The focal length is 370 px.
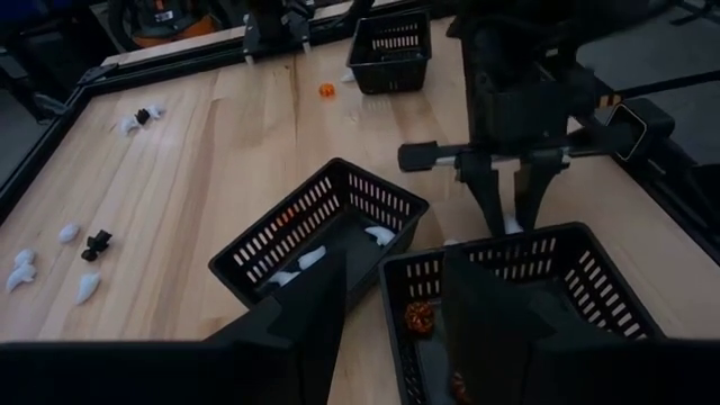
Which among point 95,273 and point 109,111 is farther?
point 109,111

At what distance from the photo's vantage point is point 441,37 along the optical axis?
60.2 centimetres

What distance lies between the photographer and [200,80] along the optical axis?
64.2 cm

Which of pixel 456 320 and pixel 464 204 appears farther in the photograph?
pixel 464 204

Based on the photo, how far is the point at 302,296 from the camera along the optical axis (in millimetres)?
73

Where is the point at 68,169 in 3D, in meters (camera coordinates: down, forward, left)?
(-0.053, 0.520, 0.425)

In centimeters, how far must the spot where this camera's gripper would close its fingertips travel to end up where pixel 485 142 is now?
19.0

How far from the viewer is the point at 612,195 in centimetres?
33.8

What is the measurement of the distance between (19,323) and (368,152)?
39.1cm

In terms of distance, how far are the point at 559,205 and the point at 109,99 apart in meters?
0.741

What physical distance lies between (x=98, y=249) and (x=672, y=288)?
0.535 m

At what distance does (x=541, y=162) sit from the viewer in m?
0.264

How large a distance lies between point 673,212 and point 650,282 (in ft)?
0.268

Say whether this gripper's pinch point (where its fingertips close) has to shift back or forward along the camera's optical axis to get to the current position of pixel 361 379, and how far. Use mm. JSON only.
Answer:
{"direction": "forward", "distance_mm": 154}

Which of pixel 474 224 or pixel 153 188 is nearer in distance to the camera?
pixel 474 224

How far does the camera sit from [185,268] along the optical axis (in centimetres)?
36.1

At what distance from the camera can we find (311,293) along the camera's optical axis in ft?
0.246

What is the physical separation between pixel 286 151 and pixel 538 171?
0.302 meters

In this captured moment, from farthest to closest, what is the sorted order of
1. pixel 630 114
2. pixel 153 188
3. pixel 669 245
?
pixel 153 188 → pixel 630 114 → pixel 669 245

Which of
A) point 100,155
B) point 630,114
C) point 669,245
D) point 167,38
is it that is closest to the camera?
point 669,245

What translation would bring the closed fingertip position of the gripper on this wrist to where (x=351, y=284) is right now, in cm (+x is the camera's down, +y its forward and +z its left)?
(4.9, 20.7, 1.9)

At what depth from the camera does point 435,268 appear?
0.907 ft

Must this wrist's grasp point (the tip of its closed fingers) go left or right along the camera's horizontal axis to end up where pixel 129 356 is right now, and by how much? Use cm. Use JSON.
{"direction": "left", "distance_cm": 3.2}

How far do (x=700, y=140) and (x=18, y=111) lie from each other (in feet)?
13.713

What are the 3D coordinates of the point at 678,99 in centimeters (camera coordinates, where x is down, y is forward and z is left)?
(-51.1, 173.4, -152.4)

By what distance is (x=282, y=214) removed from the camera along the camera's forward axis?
12.48 inches

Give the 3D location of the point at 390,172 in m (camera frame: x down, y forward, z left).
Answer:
(-0.037, 0.406, -0.032)
